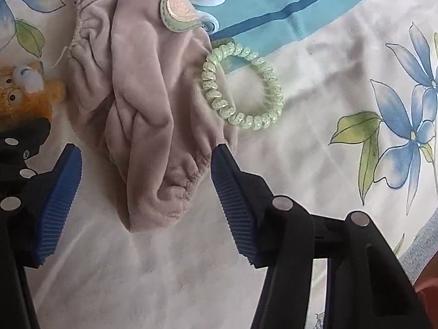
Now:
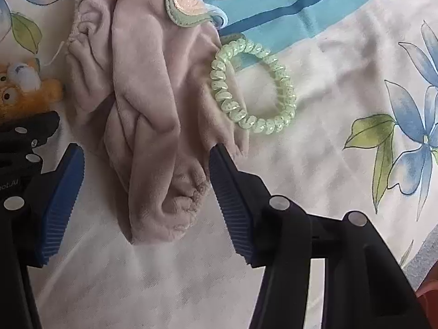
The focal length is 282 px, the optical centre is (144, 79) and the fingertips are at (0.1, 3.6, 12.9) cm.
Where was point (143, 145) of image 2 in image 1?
[140, 139]
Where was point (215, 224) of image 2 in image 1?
[207, 212]
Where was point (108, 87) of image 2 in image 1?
[108, 88]
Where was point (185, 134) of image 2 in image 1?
[179, 129]
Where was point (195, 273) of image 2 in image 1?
[190, 259]
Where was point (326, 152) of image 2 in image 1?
[312, 147]
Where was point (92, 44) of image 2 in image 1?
[93, 48]
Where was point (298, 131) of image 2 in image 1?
[285, 127]
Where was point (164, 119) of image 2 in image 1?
[159, 115]
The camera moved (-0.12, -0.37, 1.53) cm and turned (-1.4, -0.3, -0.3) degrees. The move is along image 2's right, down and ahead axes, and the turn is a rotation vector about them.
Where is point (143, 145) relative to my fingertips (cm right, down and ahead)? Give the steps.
In image 1: (140, 139)
Lens distortion: small
Corrected for the turn = (140, 139) rotated by (1.4, 0.3, 0.3) degrees = (141, 132)
Disparity in y = 132 - 145 = -13 px
Pixels from centre = 132 - 79 = 53 px
Depth = (focal length × move down - pixels from centre × move ahead) / disparity = (282 × (-0.37) - 53 × 1.53) / (-13) = (-104.34 - 81.09) / (-13) = -185.43 / (-13) = 14.3 cm
Right of the camera = (x - centre x) × depth / focal length = (143 - 144) × 14.3 / 282 = -0.1 cm
Down from the camera = (y - centre y) × depth / focal length = (145 - 79) × 14.3 / 282 = 3.3 cm
From the fingertips = (right, down, depth) - fingertips = (-0.1, 3.3, 14.3) - (0.1, 3.6, 12.9) = (-0.2, -0.3, 1.4) cm
If I closed now, would that point be between the fingertips? maybe
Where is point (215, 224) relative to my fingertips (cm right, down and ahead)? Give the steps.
In image 1: (207, 212)
Lens distortion: too large to triangulate
Depth by eye ≈ 13.8 cm
Right of the camera ≈ 3.9 cm
Down from the camera ≈ 8.0 cm
From the fingertips = (right, down, depth) - fingertips = (3.9, 8.0, 13.8) - (0.1, 3.6, 12.9) = (3.8, 4.4, 0.9) cm
If I closed now, would that point be between the fingertips? no
